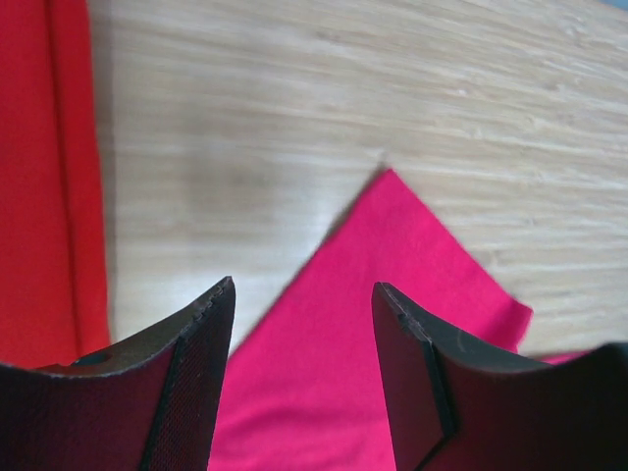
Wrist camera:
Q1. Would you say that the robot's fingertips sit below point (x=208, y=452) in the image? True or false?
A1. false

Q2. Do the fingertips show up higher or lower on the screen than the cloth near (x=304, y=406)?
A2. higher

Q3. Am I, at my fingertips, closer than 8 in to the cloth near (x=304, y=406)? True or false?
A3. true

